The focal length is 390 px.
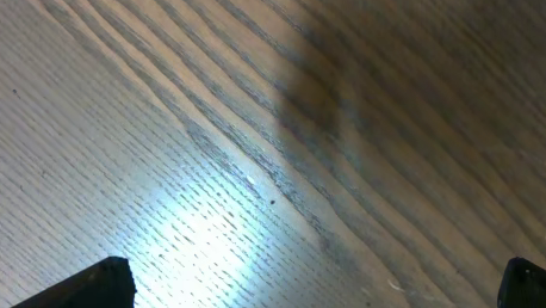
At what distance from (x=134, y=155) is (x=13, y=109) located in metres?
0.060

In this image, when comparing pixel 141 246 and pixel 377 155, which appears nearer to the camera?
pixel 377 155

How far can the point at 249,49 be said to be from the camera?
0.169 m

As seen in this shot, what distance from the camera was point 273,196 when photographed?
178mm

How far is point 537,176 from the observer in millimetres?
160

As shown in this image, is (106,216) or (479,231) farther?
(106,216)

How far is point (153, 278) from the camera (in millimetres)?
193

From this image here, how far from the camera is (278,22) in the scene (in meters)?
0.165

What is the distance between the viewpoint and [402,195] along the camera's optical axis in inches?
6.69

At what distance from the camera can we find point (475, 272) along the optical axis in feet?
0.562

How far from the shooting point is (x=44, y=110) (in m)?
0.186

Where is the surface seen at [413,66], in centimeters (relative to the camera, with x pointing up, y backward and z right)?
(3.8, -16.0, 6.0)

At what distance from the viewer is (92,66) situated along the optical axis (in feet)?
0.590

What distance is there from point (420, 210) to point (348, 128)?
50mm

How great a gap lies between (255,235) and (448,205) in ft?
0.292

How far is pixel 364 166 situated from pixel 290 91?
0.153 feet

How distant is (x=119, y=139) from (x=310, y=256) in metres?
0.103

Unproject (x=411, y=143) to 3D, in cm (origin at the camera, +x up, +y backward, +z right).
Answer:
(0.4, -16.6, 6.1)

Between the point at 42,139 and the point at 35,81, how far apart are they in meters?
0.026

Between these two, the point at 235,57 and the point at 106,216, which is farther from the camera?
the point at 106,216

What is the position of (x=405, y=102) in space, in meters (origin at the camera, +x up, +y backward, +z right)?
(0.023, -0.163, 0.058)
